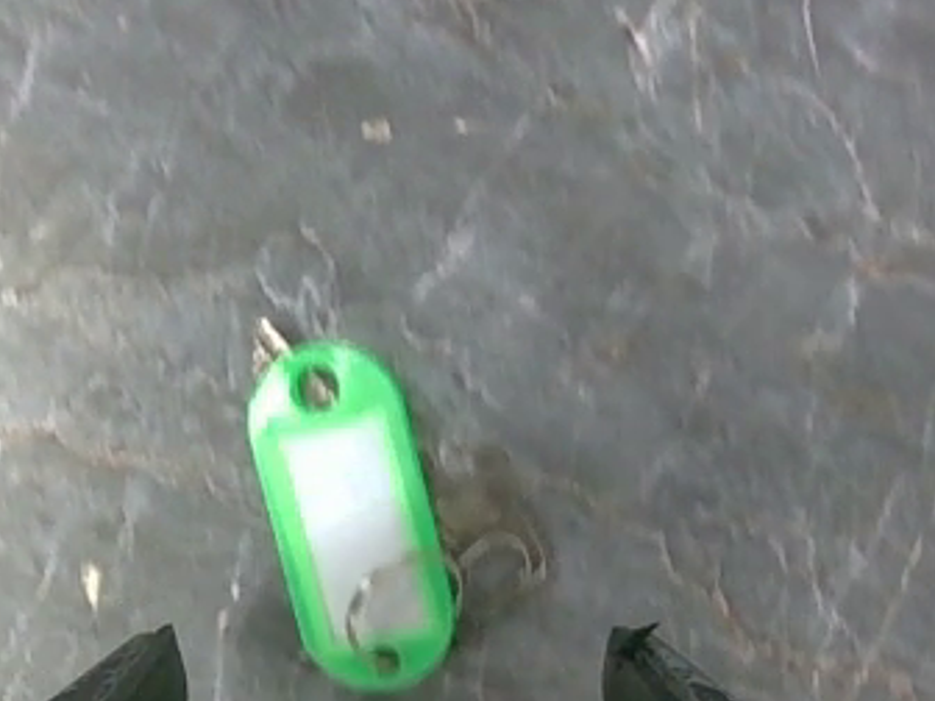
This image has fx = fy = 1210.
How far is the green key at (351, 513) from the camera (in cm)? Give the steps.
Real size ≈ 4.9 cm
Endpoints: (306, 346), (398, 687)
Size in pixels = √((398 − 306)² + (687 − 346)²) = 353 px
Distance = focal length × real size / size in pixels = 1210 × 4.9 / 353 = 16.8 cm
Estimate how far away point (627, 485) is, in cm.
17.0
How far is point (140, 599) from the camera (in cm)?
17.2
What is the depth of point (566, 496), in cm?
17.0
